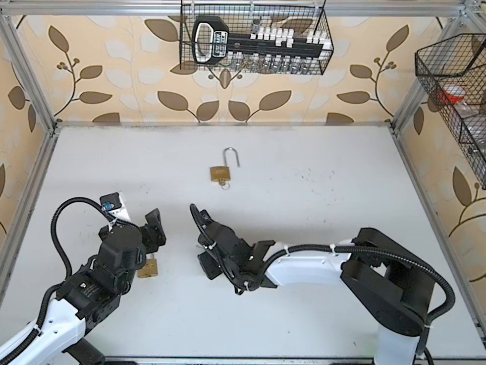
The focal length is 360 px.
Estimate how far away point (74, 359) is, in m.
0.644
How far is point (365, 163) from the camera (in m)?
1.119
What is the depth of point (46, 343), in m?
0.502
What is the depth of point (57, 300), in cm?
55.6
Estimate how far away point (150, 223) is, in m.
0.731
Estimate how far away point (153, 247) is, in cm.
72.4
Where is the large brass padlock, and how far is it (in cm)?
(218, 172), 108.4 cm
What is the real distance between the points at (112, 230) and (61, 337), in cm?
17.2
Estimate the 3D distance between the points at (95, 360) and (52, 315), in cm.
18.1
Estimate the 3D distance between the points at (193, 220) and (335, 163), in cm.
60.8
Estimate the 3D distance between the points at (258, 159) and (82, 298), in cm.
70.2
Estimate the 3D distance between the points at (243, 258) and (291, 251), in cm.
13.3
